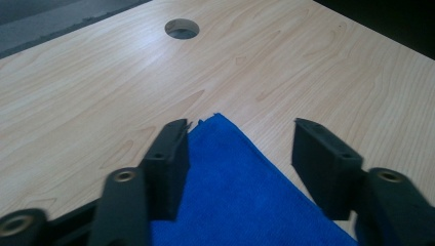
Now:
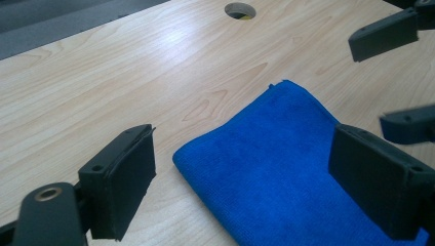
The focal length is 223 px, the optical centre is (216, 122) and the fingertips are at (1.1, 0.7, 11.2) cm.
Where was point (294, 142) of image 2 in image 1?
[221, 188]
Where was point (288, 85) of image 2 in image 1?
[218, 120]
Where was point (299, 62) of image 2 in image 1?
[239, 86]
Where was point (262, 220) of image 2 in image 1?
out of view
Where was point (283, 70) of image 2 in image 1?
[221, 97]
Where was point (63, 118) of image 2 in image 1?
out of view
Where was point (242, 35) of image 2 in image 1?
[181, 57]
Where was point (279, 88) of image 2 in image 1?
[208, 125]
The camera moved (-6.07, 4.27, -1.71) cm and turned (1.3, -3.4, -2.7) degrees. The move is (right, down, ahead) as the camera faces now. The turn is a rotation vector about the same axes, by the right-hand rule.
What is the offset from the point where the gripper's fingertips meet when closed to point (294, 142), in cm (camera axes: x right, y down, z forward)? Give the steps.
Same point in image 1: (221, 188)
Lens distortion: small
Corrected for the turn = (221, 188) rotated by (-1.3, 3.4, 2.7) degrees = (231, 194)
Shift in x = 231 - 294 = -63 px
Pixels from centre = 231 - 216 = 15 px
Depth = (focal length * move right - pixels from centre * move ahead) / shift = (223 * (-6.07) - 15 * (-1.71)) / (-63) = (-1353.61 - (-25.65)) / (-63) = -1327.96 / (-63) = 21.1 cm
Right of the camera = (x - centre x) * depth / focal length = (294 - 216) * 21.1 / 223 = 7.4 cm
Down from the camera = (y - centre y) * depth / focal length = (142 - 122) * 21.1 / 223 = 1.9 cm
From the fingertips = (right, down, depth) - fingertips = (7.4, 1.9, 21.1) - (1.1, 0.7, 11.2) = (6.3, 1.2, 9.9) cm
If I closed now, would that point be between the fingertips? no
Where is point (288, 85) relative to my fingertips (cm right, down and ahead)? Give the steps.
Same point in image 1: (218, 120)
Lens distortion: small
Corrected for the turn = (218, 120) rotated by (-1.3, 3.4, 2.7) degrees = (231, 125)
Shift in x = 231 - 288 = -57 px
Pixels from centre = 231 - 216 = 15 px
Depth = (focal length * move right - pixels from centre * move ahead) / shift = (223 * (-6.07) - 15 * (-1.71)) / (-57) = (-1353.61 - (-25.65)) / (-57) = -1327.96 / (-57) = 23.3 cm
Right of the camera = (x - centre x) * depth / focal length = (288 - 216) * 23.3 / 223 = 7.5 cm
Down from the camera = (y - centre y) * depth / focal length = (85 - 122) * 23.3 / 223 = -3.9 cm
From the fingertips = (right, down, depth) - fingertips = (7.5, -3.9, 23.3) - (1.1, 0.7, 11.2) = (6.4, -4.6, 12.1) cm
If I closed now, would that point be between the fingertips? no
